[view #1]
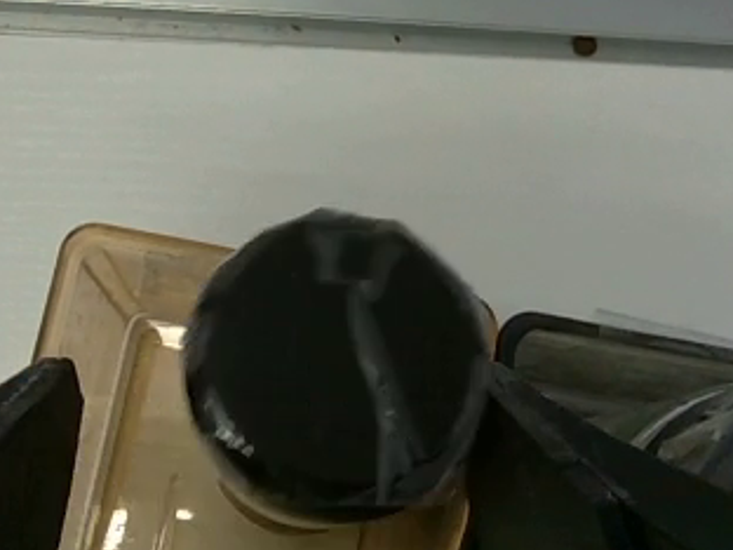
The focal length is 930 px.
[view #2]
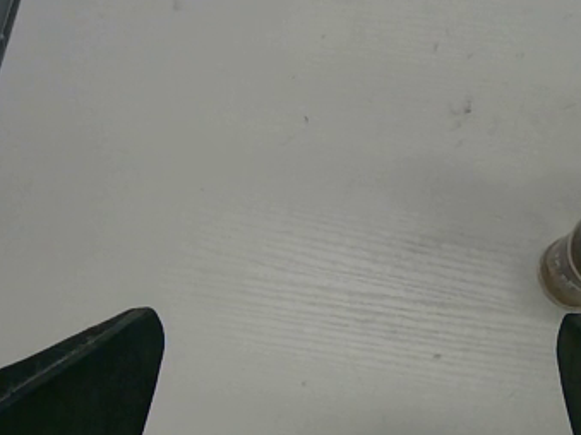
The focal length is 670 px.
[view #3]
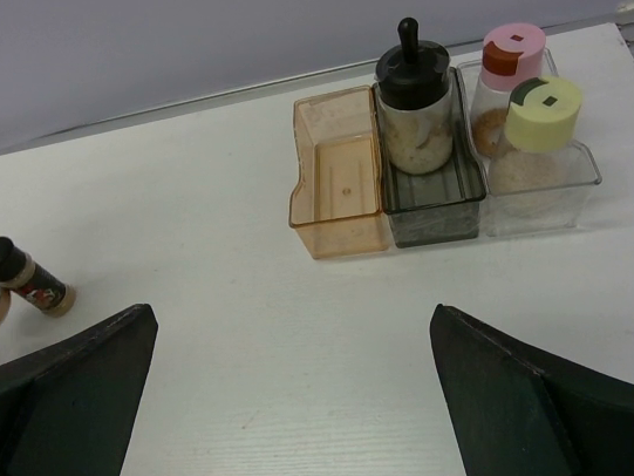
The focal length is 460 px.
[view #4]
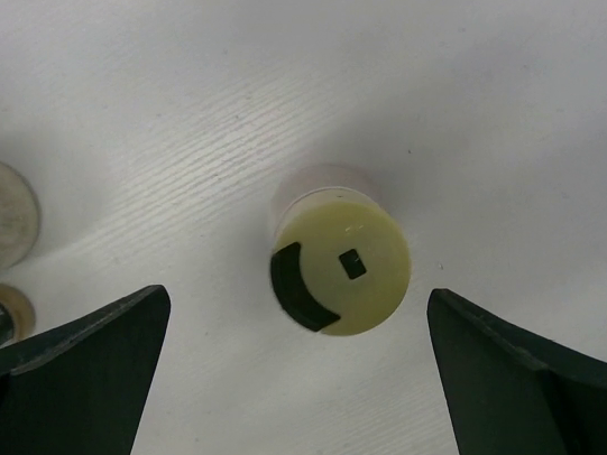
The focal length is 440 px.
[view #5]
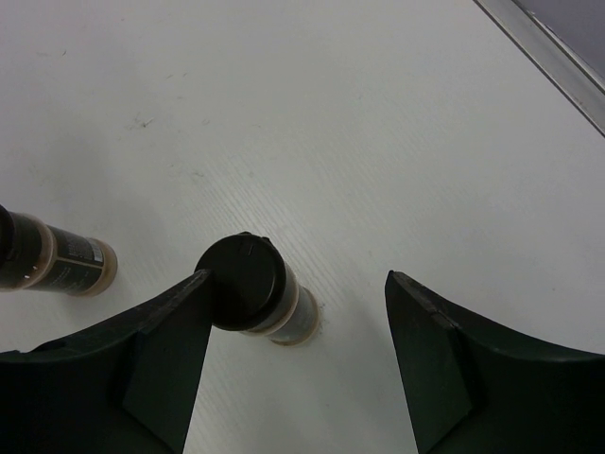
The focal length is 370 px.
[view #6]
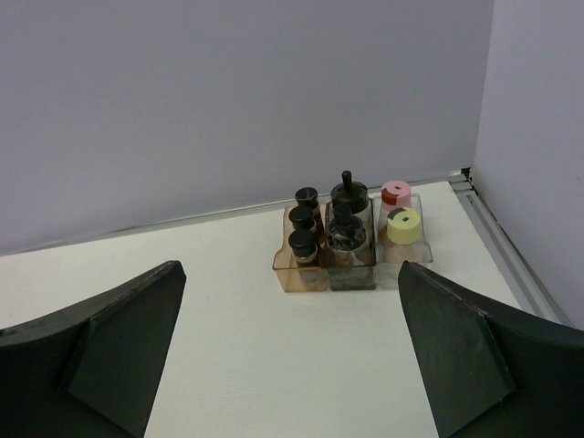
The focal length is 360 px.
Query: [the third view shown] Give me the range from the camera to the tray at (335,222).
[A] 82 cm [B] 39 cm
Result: B
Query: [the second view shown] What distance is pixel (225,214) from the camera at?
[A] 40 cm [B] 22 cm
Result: A
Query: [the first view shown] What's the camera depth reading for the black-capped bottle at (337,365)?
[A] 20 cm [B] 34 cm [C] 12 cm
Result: C
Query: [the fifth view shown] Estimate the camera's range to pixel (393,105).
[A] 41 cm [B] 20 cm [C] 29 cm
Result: C
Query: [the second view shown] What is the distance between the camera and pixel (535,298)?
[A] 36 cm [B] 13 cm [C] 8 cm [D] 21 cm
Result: A
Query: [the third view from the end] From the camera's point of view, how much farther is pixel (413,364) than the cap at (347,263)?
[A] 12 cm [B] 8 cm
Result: A
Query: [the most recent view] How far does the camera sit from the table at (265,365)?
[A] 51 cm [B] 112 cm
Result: A
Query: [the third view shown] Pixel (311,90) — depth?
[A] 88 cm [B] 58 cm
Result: B
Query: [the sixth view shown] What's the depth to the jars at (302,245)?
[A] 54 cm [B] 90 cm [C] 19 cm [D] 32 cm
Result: A
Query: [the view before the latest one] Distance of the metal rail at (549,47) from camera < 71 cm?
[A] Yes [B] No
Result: A
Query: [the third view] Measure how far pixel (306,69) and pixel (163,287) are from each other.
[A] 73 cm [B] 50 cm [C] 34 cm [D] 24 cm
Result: C
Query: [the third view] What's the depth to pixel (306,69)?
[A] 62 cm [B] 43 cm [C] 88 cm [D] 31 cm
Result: A
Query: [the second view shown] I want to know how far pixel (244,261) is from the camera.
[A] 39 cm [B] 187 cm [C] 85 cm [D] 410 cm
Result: A
